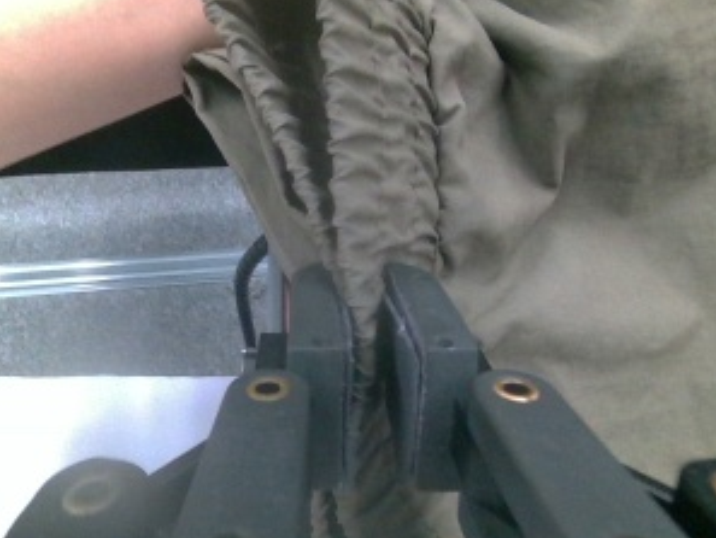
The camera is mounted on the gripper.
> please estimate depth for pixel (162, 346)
Approximately 100.0 cm.
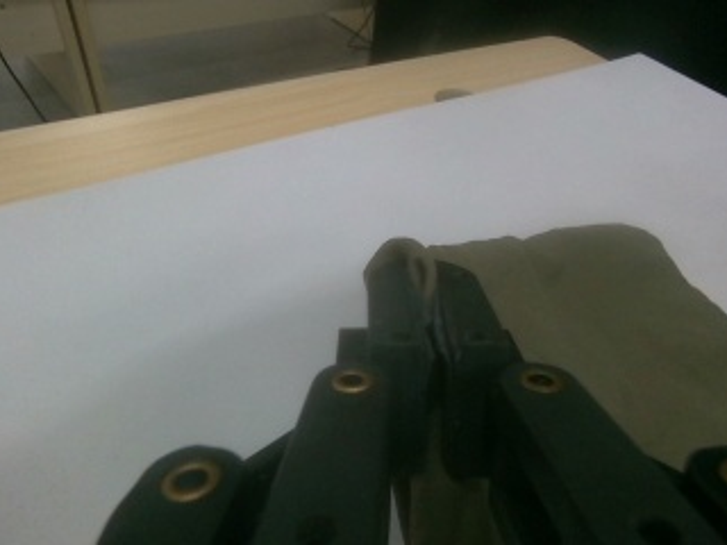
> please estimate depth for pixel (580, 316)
Approximately 21.5 cm.
